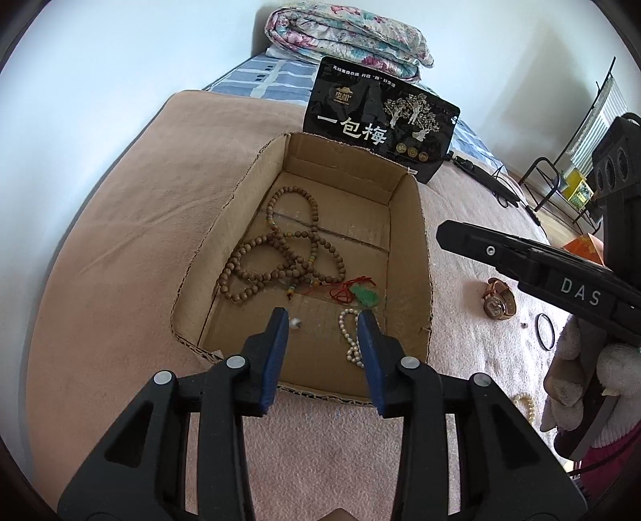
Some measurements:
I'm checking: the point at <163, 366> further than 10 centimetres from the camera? Yes.
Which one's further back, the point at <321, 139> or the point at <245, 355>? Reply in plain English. As for the point at <321, 139> and the point at <245, 355>, the farther away is the point at <321, 139>.
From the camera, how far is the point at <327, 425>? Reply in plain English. Relative to the camera, the point at <327, 425> sits at a depth of 16.4 centimetres.
